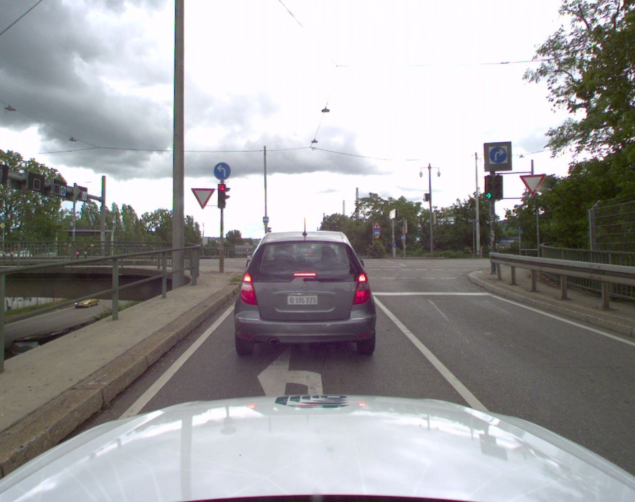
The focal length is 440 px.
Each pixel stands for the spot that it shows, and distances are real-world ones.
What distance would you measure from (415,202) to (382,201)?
13.5m

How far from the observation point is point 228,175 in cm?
1534

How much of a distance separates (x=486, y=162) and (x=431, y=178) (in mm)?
14296

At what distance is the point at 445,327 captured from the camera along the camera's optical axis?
23.6ft

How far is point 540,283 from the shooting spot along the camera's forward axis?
12.1 m

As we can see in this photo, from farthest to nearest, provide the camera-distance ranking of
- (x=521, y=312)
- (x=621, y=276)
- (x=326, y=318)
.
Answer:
(x=521, y=312) > (x=621, y=276) > (x=326, y=318)

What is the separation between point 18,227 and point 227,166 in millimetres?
78088

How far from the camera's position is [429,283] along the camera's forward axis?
13613 mm

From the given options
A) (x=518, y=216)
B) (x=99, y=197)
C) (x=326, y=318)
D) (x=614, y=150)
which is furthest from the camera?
(x=518, y=216)

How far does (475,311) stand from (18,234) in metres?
82.8

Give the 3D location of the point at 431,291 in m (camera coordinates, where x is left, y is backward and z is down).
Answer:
(-2.98, -11.66, 1.03)

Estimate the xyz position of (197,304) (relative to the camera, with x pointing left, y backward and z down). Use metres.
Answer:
(2.30, -8.37, 0.99)

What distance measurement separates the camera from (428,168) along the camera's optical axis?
29.5 m

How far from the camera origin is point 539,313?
8440 mm

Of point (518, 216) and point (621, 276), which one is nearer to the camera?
point (621, 276)

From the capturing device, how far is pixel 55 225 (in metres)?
77.7

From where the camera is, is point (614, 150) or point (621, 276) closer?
point (621, 276)

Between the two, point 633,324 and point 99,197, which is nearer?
point 633,324

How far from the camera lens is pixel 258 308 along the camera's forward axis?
17.1 feet

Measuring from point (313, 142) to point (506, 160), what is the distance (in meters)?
19.5

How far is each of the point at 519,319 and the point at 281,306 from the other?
477 cm

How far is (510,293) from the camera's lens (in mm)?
10626

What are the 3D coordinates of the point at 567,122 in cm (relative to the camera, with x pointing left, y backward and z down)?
(-1107, -1952, -565)
